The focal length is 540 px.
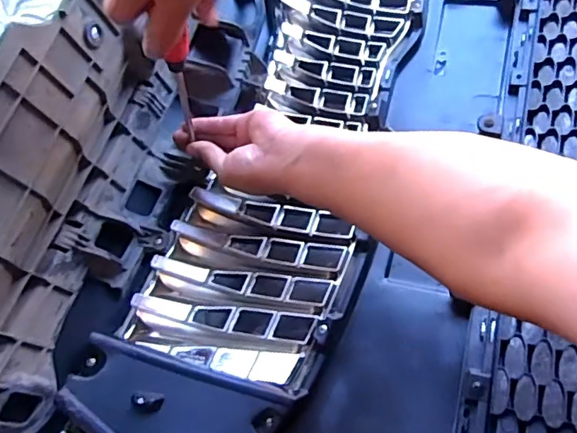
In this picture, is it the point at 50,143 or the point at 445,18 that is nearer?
the point at 50,143

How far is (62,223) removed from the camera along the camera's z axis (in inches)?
19.24

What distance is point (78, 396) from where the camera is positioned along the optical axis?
18.01 inches

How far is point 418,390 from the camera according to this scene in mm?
508

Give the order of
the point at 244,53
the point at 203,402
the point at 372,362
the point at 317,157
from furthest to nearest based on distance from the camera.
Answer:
the point at 244,53, the point at 372,362, the point at 203,402, the point at 317,157

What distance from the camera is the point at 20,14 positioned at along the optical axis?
31.39 inches

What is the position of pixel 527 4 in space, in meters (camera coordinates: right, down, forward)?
(0.294, -0.259, 0.631)

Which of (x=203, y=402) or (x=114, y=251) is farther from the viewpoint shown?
(x=114, y=251)

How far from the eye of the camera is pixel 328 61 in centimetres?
66.3

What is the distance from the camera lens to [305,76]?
66.0 centimetres

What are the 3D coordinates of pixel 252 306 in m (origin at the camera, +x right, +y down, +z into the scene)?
(-0.034, 0.088, 0.538)

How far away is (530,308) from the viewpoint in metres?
0.272

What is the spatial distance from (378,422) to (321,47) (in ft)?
1.437

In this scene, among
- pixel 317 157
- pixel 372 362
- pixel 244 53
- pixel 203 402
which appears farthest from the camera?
pixel 244 53

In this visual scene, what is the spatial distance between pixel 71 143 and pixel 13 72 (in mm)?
77

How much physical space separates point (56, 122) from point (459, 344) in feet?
1.343

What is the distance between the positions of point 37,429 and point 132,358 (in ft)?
0.288

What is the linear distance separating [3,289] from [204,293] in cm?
17.7

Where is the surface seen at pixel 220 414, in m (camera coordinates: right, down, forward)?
(-0.057, 0.169, 0.471)

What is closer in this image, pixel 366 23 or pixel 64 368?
pixel 64 368

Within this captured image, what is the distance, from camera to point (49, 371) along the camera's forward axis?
47.5 centimetres

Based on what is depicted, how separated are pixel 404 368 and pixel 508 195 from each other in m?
0.273

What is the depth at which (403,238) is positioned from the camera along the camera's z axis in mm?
346
